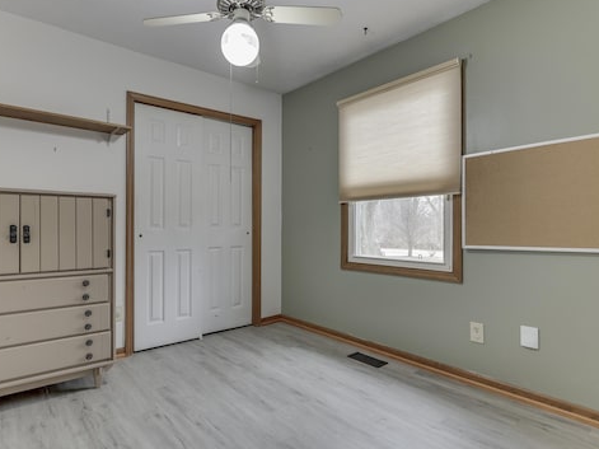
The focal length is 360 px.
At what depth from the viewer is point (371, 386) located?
2.41m

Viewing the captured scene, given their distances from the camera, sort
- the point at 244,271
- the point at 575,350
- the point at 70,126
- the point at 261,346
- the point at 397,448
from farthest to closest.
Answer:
the point at 244,271, the point at 261,346, the point at 70,126, the point at 575,350, the point at 397,448

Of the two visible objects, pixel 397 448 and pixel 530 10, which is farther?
pixel 530 10

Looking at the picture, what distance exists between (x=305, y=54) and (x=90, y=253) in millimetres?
2291

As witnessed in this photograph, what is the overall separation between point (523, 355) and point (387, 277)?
1.02 meters

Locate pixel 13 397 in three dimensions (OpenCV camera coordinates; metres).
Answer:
(-1.75, 1.05, 2.01)

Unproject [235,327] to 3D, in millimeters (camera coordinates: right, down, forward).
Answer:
(-666, 1059, 3619)

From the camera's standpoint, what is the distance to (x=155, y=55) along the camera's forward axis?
9.73 ft

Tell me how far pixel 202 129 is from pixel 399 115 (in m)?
1.76

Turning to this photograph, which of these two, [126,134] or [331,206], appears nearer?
[126,134]

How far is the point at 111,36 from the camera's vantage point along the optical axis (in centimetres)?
264

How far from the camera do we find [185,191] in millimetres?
3225

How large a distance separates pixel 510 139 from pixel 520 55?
0.50m

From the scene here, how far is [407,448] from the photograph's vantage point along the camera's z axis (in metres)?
1.75

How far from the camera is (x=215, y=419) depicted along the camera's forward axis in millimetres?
1918

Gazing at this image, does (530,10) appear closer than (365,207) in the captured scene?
Yes

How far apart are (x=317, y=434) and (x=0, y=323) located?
183 cm

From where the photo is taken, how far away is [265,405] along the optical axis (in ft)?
6.89

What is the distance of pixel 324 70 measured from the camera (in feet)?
11.2

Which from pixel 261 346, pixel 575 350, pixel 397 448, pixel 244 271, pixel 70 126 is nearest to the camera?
pixel 397 448

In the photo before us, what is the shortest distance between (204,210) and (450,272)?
2160mm

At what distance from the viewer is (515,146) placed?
233 centimetres

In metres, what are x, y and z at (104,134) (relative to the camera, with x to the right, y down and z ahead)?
(-1.53, -0.70, 2.69)
